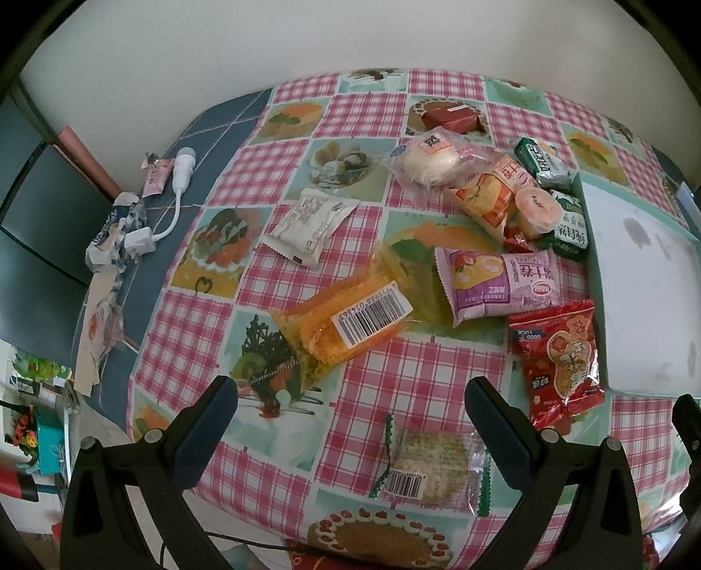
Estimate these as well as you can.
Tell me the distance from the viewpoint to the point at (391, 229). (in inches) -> 10.0
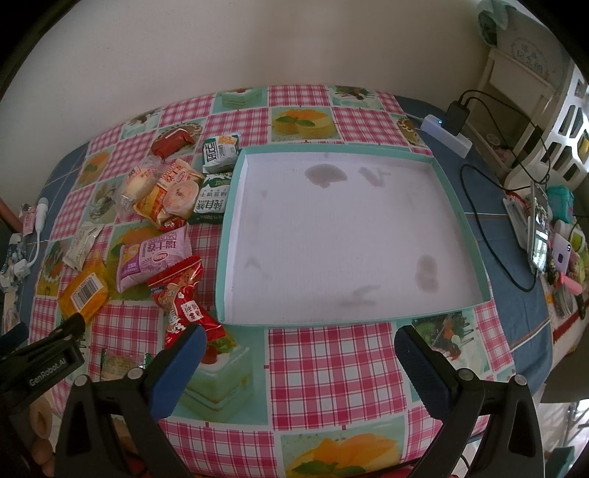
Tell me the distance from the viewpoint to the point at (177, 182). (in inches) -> 10.0
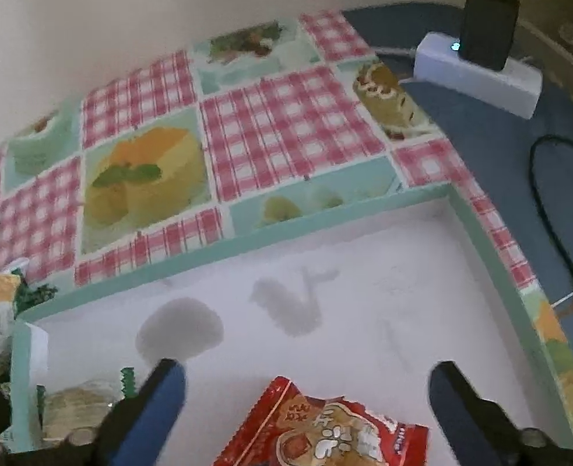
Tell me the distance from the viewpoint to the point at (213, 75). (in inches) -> 12.5
